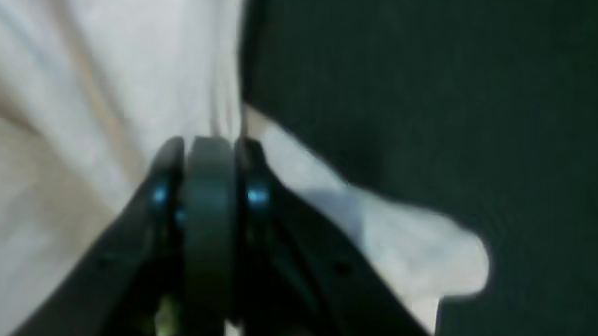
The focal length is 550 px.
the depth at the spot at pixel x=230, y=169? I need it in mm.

It's roughly 98 mm from the lens.

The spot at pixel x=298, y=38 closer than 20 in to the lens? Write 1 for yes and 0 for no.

1

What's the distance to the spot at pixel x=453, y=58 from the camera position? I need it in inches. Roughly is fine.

Depth: 7 in.

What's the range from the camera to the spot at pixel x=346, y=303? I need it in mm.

Around 74 mm.

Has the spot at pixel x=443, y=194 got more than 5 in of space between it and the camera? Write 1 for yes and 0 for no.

1

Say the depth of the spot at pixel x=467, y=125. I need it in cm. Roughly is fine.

Maybe 18 cm.

